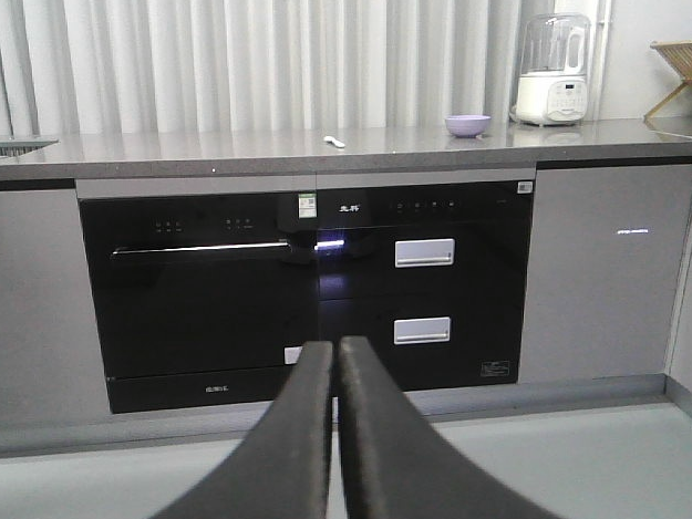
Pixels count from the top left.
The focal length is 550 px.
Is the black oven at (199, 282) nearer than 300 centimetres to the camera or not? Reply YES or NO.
YES.

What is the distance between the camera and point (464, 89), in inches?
Close to 80.0 inches.

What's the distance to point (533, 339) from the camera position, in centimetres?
About 165.2 centimetres from the camera.

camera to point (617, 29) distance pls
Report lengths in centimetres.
It's roughly 198.1 centimetres from the lens.

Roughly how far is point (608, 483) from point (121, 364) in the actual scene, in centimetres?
Close to 130.3 centimetres.

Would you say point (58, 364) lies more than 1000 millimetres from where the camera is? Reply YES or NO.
YES.

